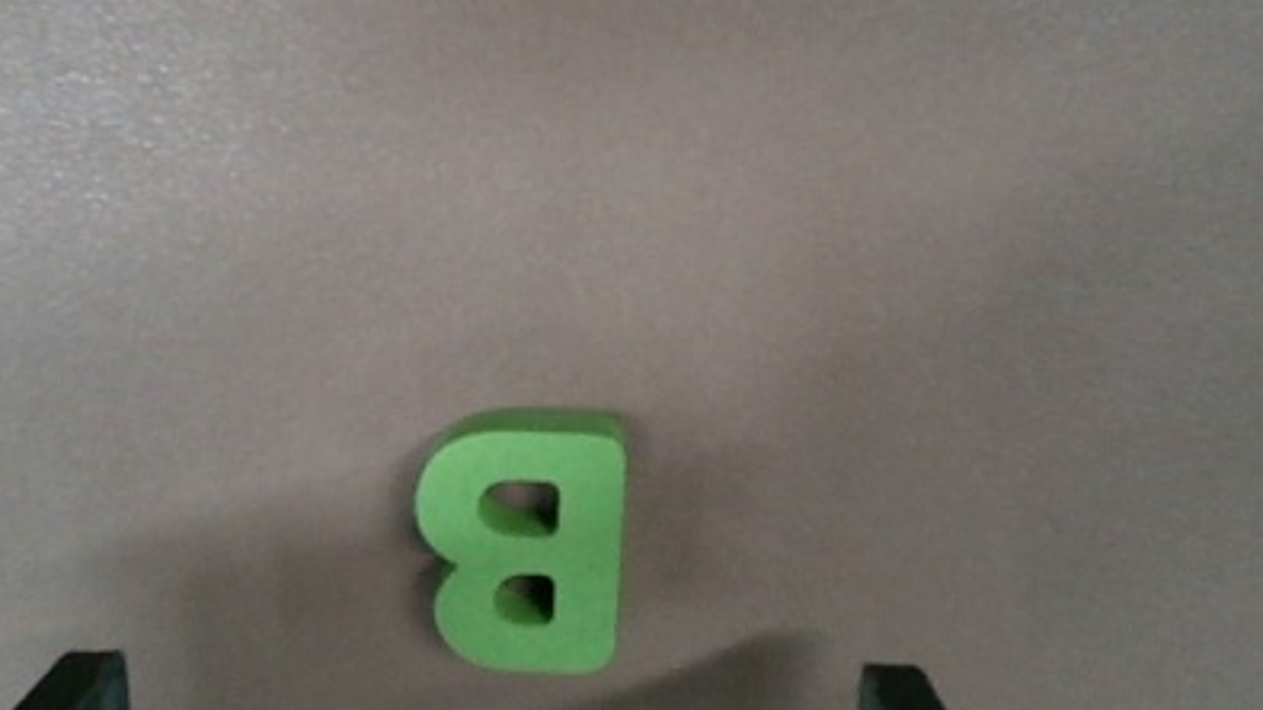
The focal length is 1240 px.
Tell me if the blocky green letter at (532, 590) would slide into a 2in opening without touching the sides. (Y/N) Y.
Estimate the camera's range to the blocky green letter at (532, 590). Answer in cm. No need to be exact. 16cm.
